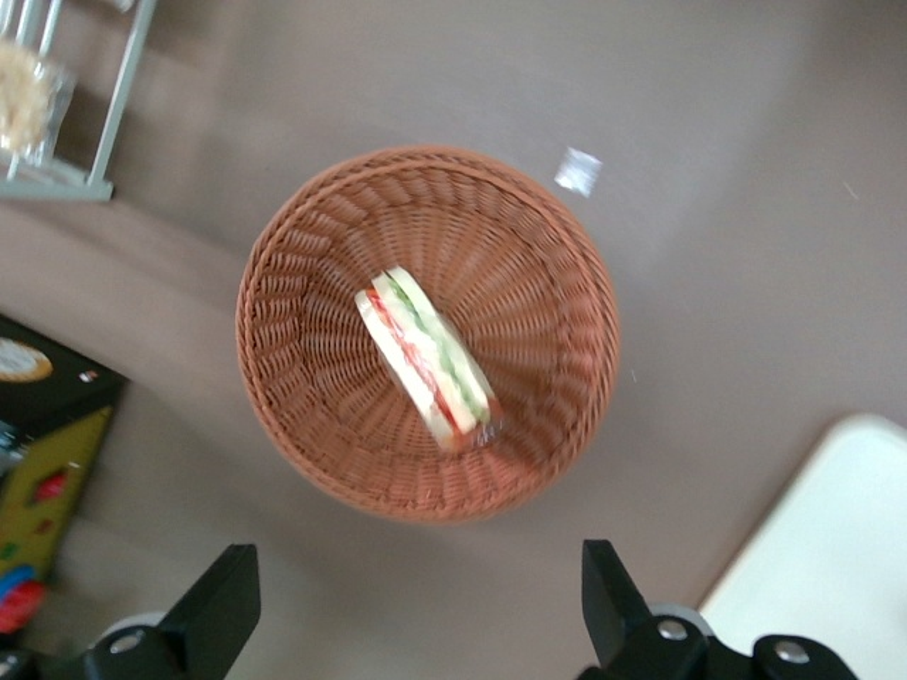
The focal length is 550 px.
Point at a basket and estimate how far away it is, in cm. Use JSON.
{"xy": [298, 271], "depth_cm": 44.2}
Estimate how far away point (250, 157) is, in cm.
45.1
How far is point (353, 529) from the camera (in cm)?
51.8
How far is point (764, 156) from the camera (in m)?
0.433
